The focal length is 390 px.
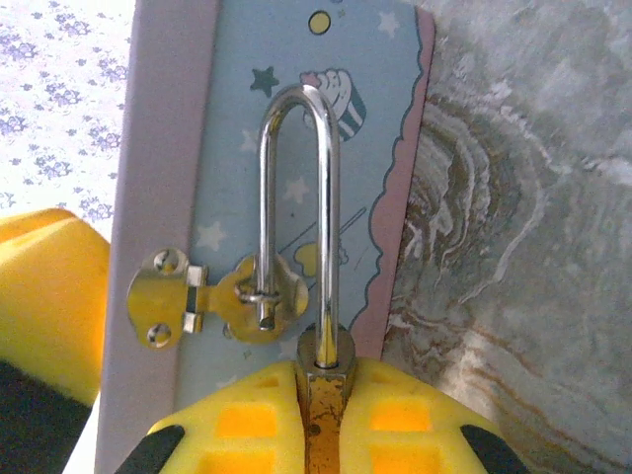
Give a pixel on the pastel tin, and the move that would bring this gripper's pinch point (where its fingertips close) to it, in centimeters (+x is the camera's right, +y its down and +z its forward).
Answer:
(237, 119), offset (-1.8, -6.1, -1.0)

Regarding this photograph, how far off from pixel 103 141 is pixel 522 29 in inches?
26.37

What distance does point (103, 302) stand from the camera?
8.7 centimetres

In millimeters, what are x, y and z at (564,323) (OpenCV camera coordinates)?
(43, 15, 66)

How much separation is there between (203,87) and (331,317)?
0.054 meters

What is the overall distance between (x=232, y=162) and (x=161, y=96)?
1.9 cm

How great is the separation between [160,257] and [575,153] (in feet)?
0.267

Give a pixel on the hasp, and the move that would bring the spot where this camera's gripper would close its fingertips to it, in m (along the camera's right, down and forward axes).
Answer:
(211, 297), offset (-0.024, -0.022, -0.008)

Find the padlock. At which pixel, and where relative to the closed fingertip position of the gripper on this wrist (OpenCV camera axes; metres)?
[323, 368], offset (0.000, -0.010, -0.019)

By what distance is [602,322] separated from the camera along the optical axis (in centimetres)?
6.0

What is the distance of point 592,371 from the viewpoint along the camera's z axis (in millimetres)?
61

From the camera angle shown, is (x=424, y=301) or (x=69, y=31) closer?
(x=424, y=301)

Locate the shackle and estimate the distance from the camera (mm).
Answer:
[331,217], 72 mm

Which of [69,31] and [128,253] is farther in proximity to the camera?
[69,31]

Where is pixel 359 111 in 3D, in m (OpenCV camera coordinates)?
(0.010, -0.031, 0.094)

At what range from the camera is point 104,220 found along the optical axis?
0.605 meters

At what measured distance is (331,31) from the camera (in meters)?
0.091

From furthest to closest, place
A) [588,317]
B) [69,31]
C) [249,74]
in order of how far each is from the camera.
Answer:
1. [69,31]
2. [249,74]
3. [588,317]

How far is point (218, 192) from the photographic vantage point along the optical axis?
0.084m

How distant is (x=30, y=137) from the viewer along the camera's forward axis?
57.7 cm

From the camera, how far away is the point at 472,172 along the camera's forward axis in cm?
8.9
